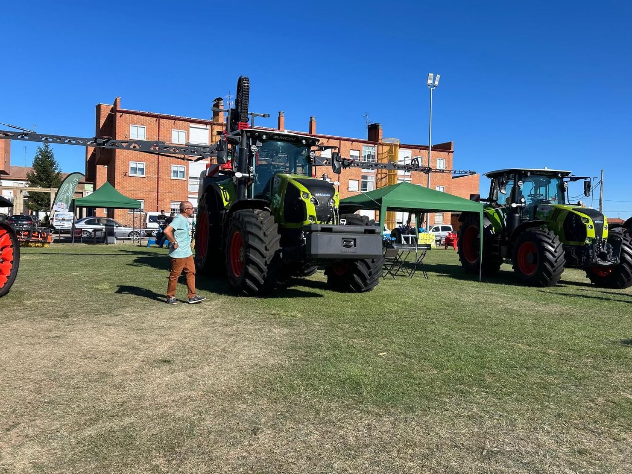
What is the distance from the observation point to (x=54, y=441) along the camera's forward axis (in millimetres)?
2837

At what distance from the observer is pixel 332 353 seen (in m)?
4.77

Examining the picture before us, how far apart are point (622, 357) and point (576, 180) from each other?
319 inches

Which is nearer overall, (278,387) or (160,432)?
(160,432)

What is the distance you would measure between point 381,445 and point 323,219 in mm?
5084

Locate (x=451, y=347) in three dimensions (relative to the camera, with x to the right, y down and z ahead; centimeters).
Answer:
(140, 115, 509)

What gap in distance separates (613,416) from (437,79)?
2962 cm

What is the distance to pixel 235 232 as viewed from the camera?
8046 mm

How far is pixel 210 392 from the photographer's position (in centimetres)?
368

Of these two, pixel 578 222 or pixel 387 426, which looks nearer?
pixel 387 426

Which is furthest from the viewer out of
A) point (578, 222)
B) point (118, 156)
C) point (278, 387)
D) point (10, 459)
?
point (118, 156)

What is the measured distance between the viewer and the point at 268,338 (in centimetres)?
528

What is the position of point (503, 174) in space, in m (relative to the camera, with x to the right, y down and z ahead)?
(4.75, -1.58, 12.43)

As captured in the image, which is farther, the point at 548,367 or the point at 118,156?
the point at 118,156

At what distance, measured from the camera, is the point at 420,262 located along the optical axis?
1193 cm

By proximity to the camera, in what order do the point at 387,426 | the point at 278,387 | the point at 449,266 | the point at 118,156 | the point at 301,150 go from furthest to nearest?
the point at 118,156 > the point at 449,266 > the point at 301,150 > the point at 278,387 > the point at 387,426

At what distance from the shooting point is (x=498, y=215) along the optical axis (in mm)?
12581

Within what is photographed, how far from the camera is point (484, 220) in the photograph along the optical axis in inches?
501

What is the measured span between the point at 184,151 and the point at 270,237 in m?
12.1

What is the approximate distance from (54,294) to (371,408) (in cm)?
619

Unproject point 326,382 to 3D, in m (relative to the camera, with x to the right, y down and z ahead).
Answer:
(0.09, 1.17, 3.94)

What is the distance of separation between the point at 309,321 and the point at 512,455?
351 centimetres

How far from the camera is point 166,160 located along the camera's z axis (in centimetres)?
3832
